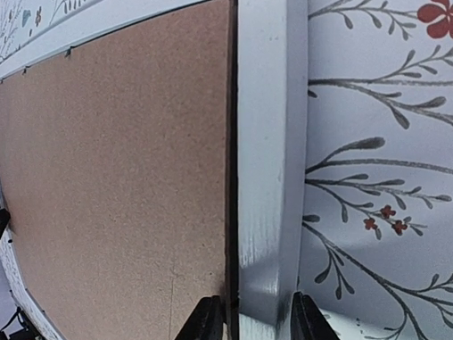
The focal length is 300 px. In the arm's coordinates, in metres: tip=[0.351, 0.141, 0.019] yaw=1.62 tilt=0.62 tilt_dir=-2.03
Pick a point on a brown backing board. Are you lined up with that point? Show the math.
Brown backing board: pixel (111, 132)
Spot straight below the gripper: (259, 305)
Offset right in the picture ≈ -0.079 m
Offset up in the picture ≈ 0.058 m
Picture right, in the arm's axes = (cos(yaw), sin(yaw)) = (cos(1.62), sin(1.62)) = (-0.049, 0.999)
Picture up, in the arm's axes = (-sin(yaw), cos(yaw)) = (-0.999, -0.049)
Move = offset right × picture right + offset up × picture up = -0.079 × (-0.049, 0.999) + 0.058 × (-0.999, -0.049) = (-0.054, -0.082) m
New position = tip + move = (0.351, 0.141) + (-0.054, -0.082) = (0.297, 0.059) m
Length of the move = √((-0.054)² + (-0.082)²) = 0.098 m
Lined up (within 0.02 m)? 0.098 ≥ 0.02, so no
